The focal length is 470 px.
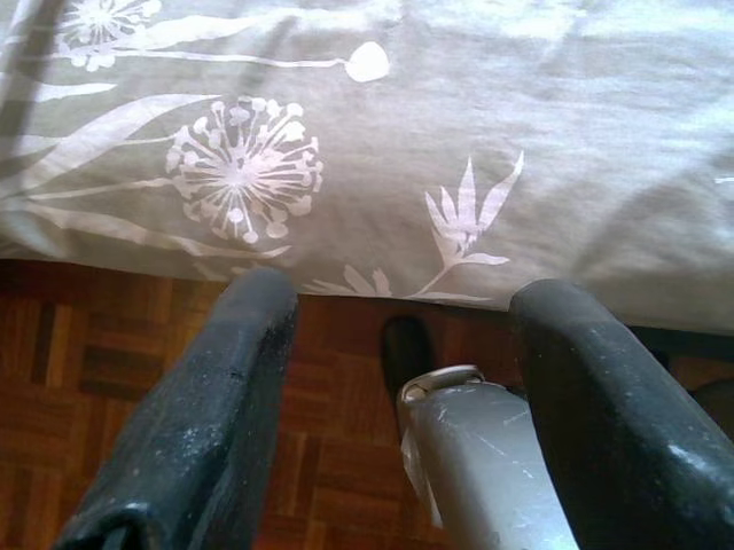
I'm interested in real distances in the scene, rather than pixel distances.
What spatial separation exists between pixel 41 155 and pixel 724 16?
344 mm

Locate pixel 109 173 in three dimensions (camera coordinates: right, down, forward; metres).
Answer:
(-0.137, -0.055, 0.246)

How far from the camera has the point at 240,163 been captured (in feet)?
0.785

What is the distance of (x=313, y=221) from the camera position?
0.246m

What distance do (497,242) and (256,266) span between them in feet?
0.447

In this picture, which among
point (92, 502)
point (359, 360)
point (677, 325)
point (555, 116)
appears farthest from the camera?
point (359, 360)

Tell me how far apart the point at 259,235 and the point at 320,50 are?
0.100 m

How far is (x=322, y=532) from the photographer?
69.4 cm

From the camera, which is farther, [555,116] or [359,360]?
[359,360]

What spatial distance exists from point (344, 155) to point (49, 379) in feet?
2.325

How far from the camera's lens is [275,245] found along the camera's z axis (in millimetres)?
257

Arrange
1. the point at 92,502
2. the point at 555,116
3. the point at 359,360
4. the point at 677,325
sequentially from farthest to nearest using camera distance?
the point at 359,360 > the point at 677,325 > the point at 555,116 > the point at 92,502

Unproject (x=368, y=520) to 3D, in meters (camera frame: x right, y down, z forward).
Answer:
(0.005, 0.365, 0.684)

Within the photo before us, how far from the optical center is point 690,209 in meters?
0.213

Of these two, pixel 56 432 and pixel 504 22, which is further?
pixel 56 432

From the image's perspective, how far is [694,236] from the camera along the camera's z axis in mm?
216

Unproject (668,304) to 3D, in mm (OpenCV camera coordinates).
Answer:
(159, 15, 239)

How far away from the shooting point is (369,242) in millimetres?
247

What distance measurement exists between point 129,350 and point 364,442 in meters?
0.382

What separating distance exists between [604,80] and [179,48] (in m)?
0.210

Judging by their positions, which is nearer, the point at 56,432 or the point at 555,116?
the point at 555,116

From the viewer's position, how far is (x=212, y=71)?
0.233 meters

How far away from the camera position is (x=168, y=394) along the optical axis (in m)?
0.060
